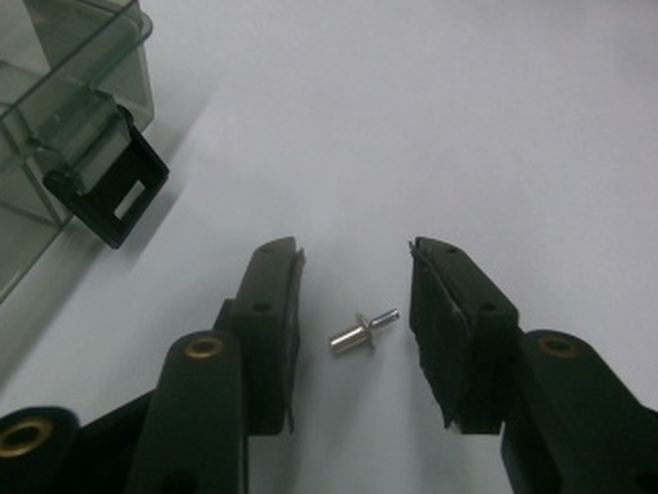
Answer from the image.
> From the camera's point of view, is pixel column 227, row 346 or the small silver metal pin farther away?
The small silver metal pin
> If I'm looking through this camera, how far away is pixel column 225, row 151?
About 0.142 m
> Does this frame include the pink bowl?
No
